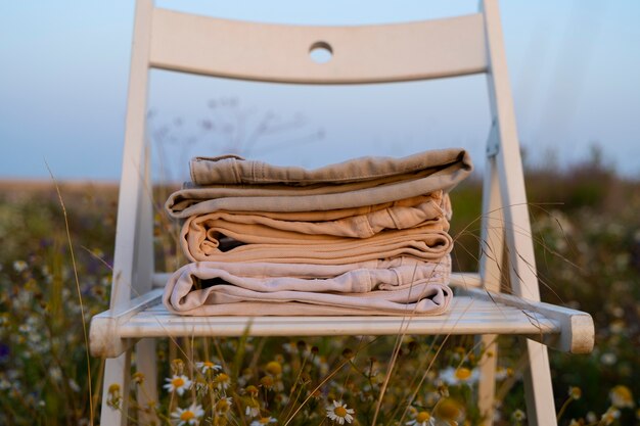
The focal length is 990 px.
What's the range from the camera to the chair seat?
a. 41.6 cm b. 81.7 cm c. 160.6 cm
b.

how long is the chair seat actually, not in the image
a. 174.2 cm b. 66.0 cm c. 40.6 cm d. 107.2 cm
c.

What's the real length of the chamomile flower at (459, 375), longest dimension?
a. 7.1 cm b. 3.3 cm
b.

